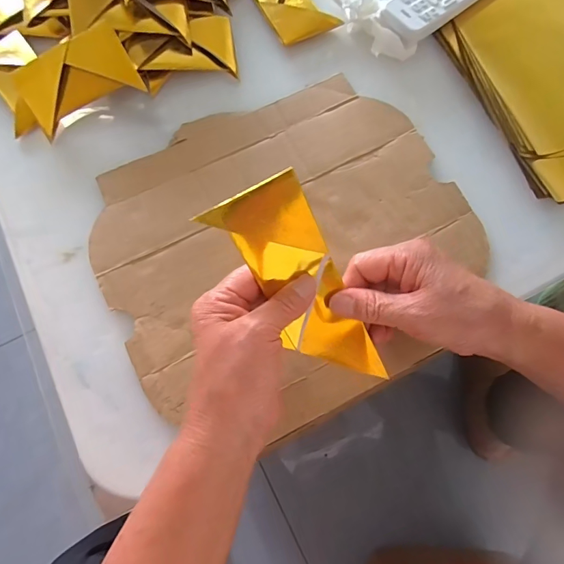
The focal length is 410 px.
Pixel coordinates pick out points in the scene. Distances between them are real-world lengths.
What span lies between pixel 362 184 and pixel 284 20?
0.644ft

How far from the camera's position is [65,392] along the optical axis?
0.33 m

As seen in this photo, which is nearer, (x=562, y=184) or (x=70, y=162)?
(x=562, y=184)

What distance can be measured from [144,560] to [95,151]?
0.34 metres

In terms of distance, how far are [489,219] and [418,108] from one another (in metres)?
0.12

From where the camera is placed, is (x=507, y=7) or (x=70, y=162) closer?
(x=70, y=162)

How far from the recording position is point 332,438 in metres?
1.41

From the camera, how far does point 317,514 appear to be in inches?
27.28

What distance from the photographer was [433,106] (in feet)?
1.24

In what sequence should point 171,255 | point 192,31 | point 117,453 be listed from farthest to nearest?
point 192,31, point 171,255, point 117,453

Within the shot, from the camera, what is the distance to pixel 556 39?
40.2 centimetres

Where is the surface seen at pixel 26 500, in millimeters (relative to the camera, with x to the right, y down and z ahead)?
(-477, 409, 784)

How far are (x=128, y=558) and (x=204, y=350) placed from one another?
0.11 m

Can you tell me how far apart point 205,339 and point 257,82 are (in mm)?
288

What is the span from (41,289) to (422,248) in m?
0.31

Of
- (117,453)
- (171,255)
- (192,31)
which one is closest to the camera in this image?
(117,453)

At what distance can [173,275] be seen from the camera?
1.153 feet

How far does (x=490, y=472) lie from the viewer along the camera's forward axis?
2.164ft

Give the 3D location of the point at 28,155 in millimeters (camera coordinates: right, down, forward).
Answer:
(-237, -119, 391)

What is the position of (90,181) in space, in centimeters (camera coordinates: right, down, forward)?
(-17.4, -9.2, 37.7)

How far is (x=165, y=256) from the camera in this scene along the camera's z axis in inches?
13.95

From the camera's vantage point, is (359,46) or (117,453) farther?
(359,46)

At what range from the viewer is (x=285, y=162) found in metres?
0.37
